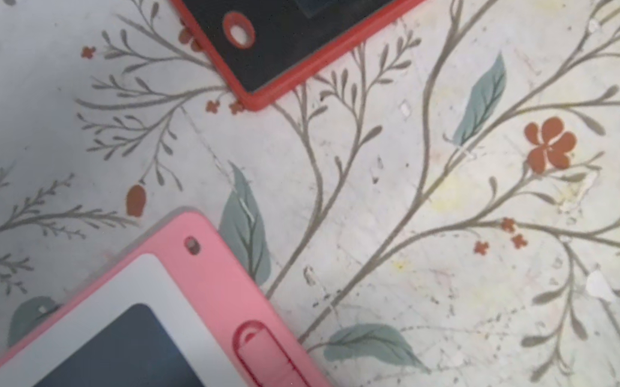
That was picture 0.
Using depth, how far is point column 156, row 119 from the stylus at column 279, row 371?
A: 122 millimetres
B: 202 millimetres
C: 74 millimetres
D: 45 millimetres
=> C: 74 millimetres
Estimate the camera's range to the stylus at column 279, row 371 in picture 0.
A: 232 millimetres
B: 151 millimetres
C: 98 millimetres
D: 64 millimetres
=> C: 98 millimetres
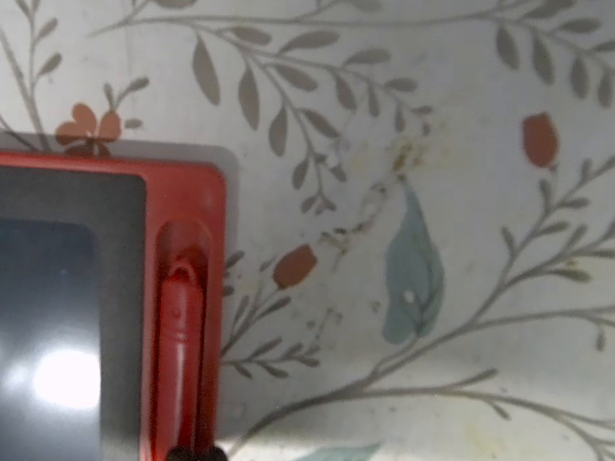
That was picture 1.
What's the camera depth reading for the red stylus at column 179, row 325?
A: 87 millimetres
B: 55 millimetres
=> A: 87 millimetres
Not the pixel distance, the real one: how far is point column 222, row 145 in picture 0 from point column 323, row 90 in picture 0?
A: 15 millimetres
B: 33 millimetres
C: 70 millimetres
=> B: 33 millimetres
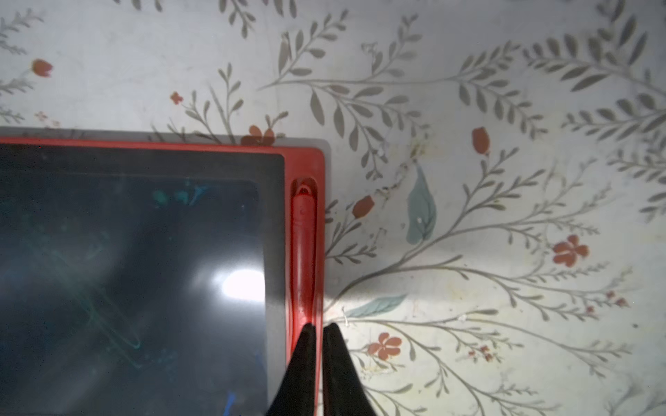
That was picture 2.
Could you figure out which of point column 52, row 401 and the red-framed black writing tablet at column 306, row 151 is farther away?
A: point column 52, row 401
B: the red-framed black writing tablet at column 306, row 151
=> A: point column 52, row 401
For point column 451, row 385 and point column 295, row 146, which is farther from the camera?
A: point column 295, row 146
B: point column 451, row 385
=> B: point column 451, row 385
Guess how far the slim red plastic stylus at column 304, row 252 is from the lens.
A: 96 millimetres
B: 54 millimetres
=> A: 96 millimetres
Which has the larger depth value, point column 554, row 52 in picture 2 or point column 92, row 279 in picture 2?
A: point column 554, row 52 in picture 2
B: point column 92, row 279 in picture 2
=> B: point column 92, row 279 in picture 2
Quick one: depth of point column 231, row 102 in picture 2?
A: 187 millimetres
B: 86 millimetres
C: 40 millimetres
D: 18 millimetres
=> B: 86 millimetres
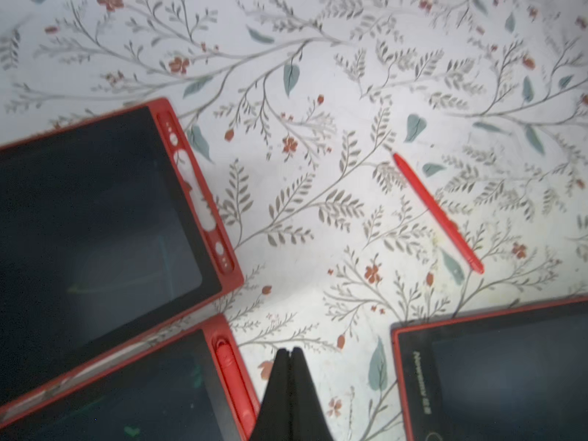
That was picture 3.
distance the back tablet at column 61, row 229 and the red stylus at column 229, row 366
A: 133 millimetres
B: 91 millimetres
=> A: 133 millimetres
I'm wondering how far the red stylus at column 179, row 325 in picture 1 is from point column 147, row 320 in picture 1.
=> 8 millimetres
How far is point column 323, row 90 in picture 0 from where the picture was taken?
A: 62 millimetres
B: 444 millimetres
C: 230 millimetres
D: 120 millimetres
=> D: 120 millimetres
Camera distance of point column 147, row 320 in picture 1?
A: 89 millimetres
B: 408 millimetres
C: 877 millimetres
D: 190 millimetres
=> A: 89 millimetres
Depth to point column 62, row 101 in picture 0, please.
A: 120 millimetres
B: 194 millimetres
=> A: 120 millimetres
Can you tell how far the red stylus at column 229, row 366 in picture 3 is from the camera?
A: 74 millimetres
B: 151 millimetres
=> B: 151 millimetres
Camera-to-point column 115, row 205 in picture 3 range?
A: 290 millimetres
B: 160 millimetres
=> B: 160 millimetres
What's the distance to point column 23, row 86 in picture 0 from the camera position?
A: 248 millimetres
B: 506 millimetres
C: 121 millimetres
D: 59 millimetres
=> C: 121 millimetres
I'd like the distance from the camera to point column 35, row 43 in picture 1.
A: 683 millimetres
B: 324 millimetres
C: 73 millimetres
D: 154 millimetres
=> C: 73 millimetres
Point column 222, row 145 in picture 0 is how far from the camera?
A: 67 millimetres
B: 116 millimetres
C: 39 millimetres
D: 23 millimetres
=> B: 116 millimetres
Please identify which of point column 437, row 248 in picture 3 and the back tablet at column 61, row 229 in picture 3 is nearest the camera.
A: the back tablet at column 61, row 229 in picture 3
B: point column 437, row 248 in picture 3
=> A: the back tablet at column 61, row 229 in picture 3
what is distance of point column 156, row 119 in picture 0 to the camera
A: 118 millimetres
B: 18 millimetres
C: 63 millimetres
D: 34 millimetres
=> A: 118 millimetres
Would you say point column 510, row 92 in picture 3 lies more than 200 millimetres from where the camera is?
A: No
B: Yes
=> B: Yes
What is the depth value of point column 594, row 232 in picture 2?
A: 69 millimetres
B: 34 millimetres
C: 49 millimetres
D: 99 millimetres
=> D: 99 millimetres
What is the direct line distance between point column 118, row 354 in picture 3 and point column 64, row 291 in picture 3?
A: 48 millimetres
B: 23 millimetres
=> A: 48 millimetres
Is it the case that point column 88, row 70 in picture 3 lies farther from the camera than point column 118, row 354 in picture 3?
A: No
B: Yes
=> B: Yes
